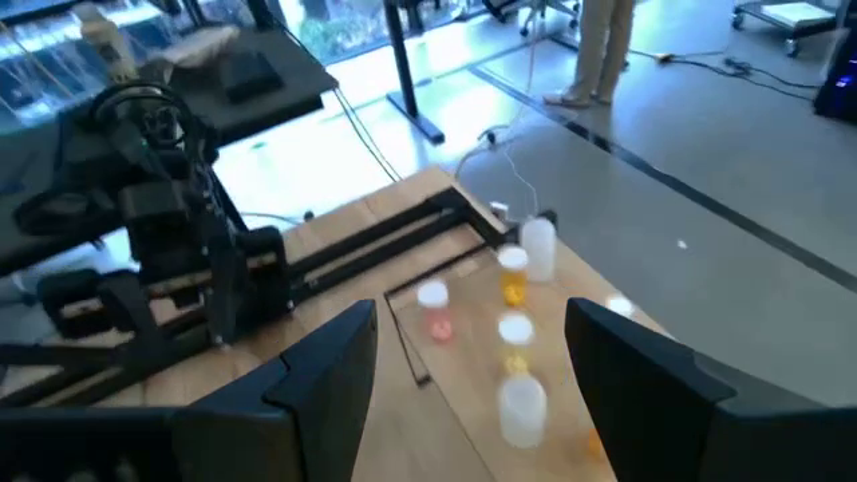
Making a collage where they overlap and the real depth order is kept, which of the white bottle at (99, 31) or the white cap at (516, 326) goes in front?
the white cap
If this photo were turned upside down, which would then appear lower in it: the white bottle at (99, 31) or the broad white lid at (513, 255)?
the white bottle
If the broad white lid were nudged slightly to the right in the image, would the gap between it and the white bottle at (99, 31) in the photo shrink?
no
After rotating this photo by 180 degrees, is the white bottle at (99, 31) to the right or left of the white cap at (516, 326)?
right
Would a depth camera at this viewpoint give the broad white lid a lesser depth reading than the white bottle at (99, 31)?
yes
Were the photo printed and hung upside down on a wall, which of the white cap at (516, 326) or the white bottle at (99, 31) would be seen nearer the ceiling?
the white cap
